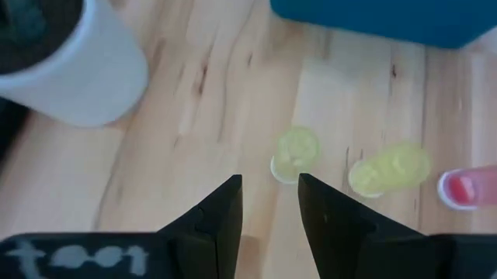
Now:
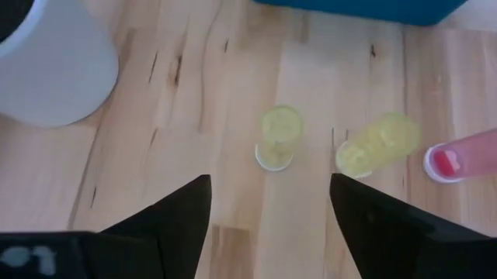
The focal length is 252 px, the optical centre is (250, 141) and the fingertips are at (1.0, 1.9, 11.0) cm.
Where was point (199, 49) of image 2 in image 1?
[224, 61]
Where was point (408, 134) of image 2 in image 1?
[418, 165]
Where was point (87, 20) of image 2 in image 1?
[122, 34]
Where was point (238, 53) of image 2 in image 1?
[260, 68]
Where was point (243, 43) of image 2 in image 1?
[266, 58]
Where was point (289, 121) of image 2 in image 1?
[306, 142]
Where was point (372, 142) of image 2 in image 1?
[383, 168]
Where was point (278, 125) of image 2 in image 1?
[295, 144]
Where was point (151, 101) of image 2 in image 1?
[176, 109]
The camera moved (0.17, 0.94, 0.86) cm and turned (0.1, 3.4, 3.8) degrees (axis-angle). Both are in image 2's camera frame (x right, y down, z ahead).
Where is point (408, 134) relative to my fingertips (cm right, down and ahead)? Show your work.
Match in image 1: (418, 165)
Lens distortion: small
Without the rotation = (418, 165) rotated by (-0.1, -3.4, -3.8) degrees = (398, 154)
Disparity in y = 154 − 134 = 20 px
Pixels from centre = 154 − 141 = 13 px
Depth = (focal length × move down − pixels from centre × move ahead) ÷ disparity = (252 × 0.94 − 13 × 0.86) ÷ 20 = (236.88 − 11.18) ÷ 20 = 225.7 ÷ 20 = 11.3 cm
Right of the camera = (x − centre x) × depth ÷ focal length = (408 − 250) × 11.3 ÷ 252 = 7.1 cm
Down from the camera = (y − centre y) × depth ÷ focal length = (134 − 141) × 11.3 ÷ 252 = -0.3 cm
Offset = (right, down, depth) − fingertips = (7.1, -0.3, 11.3) − (1.0, 1.9, 11.0) = (6.1, -2.2, 0.3) cm
Between the fingers? no
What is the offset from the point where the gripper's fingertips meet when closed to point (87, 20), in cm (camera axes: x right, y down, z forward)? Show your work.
Match in image 1: (122, 34)
Lens distortion: small
Without the rotation = (122, 34) rotated by (-0.1, -3.4, -3.8) degrees = (96, 40)
Disparity in y = 40 − 20 = 20 px
Pixels from centre = 40 − 141 = -101 px
Depth = (focal length × move down − pixels from centre × move ahead) ÷ disparity = (252 × 0.94 − (-101) × 0.86) ÷ 20 = (236.88 − (-86.86)) ÷ 20 = 323.74 ÷ 20 = 16.2 cm
Right of the camera ≈ -10.6 cm
Down from the camera ≈ -7.9 cm
Offset = (right, down, depth) − fingertips = (-10.6, -7.9, 16.2) − (1.0, 1.9, 11.0) = (-11.6, -9.8, 5.2) cm
Between the fingers? no
